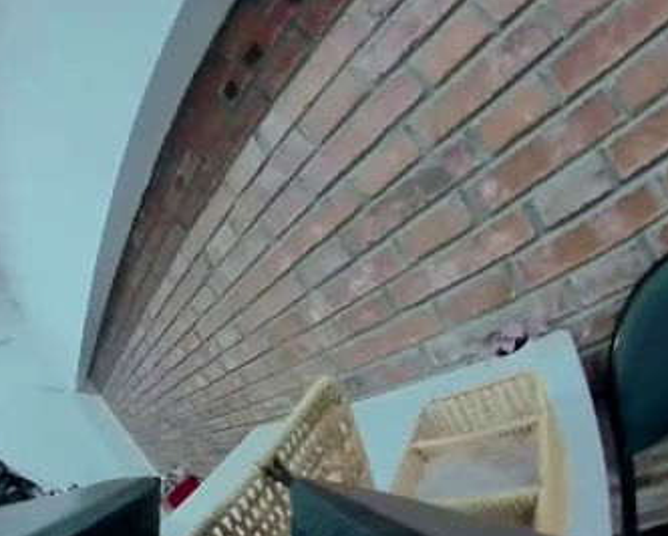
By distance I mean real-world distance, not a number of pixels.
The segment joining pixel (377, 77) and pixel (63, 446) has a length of 101.0 inches.
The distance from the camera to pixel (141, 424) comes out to 52.8 inches.
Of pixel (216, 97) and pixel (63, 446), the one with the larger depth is pixel (63, 446).
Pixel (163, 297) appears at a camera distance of 31.2 inches.
